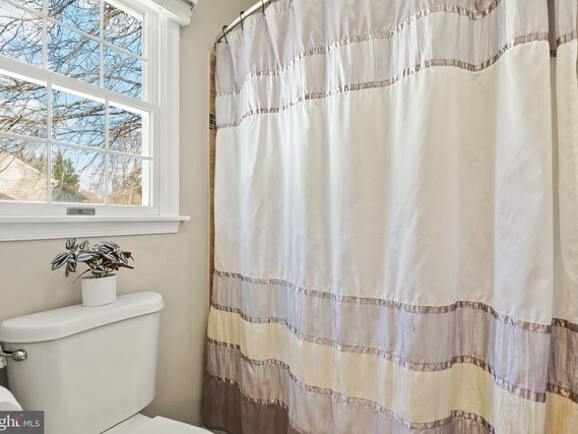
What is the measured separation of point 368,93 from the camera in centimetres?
105

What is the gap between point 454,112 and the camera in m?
0.89

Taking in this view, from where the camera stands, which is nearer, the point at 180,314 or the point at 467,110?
the point at 467,110

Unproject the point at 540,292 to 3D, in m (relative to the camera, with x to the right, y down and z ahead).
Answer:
(0.62, 0.18, 0.76)

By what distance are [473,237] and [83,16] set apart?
5.13 ft

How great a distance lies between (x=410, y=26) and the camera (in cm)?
97

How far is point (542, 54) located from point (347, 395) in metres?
1.15

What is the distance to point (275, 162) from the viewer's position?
1.33m

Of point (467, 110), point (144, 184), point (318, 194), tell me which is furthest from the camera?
point (144, 184)

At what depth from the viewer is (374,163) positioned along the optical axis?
105 centimetres

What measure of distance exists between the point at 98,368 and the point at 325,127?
1.10m

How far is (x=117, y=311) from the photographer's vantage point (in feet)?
3.51

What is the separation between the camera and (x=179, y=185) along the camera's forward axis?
146cm

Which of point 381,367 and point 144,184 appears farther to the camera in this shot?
point 144,184

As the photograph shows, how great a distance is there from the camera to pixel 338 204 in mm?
1106

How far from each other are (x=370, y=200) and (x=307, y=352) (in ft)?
2.02

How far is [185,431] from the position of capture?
41.9 inches

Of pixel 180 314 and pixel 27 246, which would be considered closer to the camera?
pixel 27 246

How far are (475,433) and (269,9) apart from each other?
1.66m

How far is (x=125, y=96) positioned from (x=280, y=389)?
1.38m

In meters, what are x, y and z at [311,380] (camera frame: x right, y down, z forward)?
(0.08, 0.61, 1.18)

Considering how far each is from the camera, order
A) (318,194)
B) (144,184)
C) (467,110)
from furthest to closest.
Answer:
1. (144,184)
2. (318,194)
3. (467,110)

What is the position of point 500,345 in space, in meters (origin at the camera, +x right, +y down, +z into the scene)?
(0.57, 0.34, 0.83)
